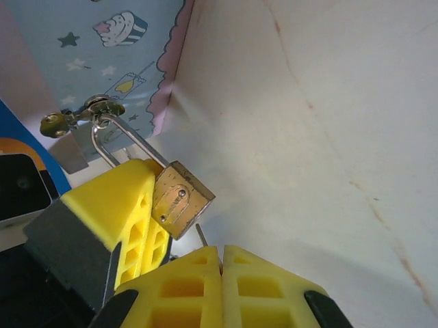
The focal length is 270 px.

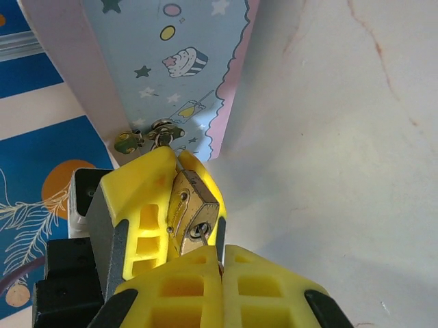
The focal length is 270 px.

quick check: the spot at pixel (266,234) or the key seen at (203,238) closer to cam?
The key seen at (203,238).

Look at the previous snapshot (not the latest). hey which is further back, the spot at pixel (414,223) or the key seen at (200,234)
The key seen at (200,234).

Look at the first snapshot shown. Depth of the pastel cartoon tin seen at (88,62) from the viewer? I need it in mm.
99 millimeters.

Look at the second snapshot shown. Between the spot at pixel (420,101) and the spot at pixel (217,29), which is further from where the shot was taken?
The spot at pixel (217,29).

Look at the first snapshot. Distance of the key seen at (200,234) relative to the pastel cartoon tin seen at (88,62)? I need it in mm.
189 millimeters.

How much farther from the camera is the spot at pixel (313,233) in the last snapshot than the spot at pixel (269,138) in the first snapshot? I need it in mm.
48 millimeters.

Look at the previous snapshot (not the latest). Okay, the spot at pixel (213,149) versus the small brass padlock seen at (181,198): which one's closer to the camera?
The small brass padlock seen at (181,198).

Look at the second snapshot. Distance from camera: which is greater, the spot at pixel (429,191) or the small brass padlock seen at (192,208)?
The small brass padlock seen at (192,208).

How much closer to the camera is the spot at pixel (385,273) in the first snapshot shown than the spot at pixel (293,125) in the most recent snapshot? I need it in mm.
50 millimeters.

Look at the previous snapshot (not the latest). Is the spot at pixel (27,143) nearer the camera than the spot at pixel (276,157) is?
No.

